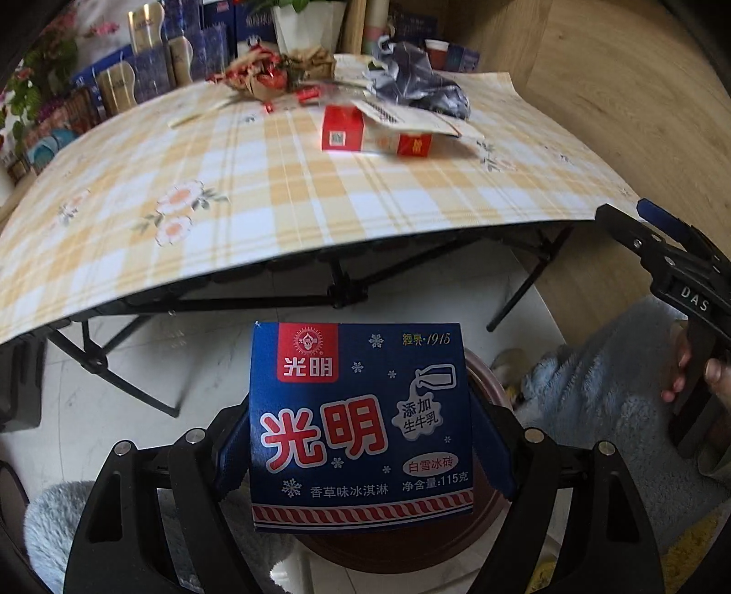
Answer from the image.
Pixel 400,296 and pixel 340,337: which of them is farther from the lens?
Pixel 400,296
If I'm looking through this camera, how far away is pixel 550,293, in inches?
29.5 inches
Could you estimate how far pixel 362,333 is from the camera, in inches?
4.1 inches
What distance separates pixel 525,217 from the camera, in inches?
7.4 inches
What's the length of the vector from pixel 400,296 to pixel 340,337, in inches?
25.3 inches
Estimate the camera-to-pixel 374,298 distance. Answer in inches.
28.5 inches
